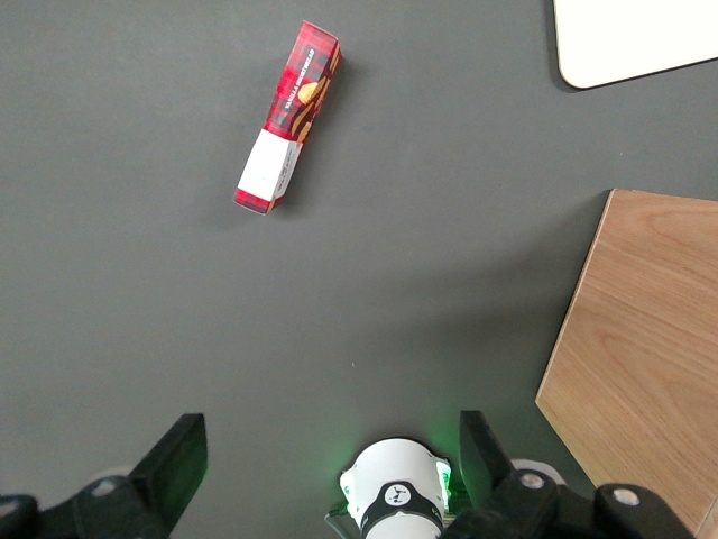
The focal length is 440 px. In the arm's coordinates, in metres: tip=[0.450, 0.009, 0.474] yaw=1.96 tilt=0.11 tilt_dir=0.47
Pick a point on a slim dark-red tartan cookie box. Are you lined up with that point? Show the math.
Slim dark-red tartan cookie box: at (315, 56)
Spot straight below the gripper: (348, 223)
Error right in the picture ≈ -0.030 m
Error up in the picture ≈ 0.195 m
Picture right, in the arm's axes = (cos(yaw), sin(yaw)) = (cos(1.96), sin(1.96)) = (-0.379, 0.925)
Picture up, in the arm's axes = (-sin(yaw), cos(yaw)) = (-0.925, -0.379)
Move = error right · picture right + error up · picture up = -0.030 · (-0.379, 0.925) + 0.195 · (-0.925, -0.379) = (-0.169, -0.102) m
New position = tip + move = (0.450, 0.009) + (-0.169, -0.102) = (0.281, -0.093) m
Distance to move = √((-0.169)² + (-0.102)²) = 0.197 m
Lined up (within 0.02 m)? 0.197 ≥ 0.02, so no
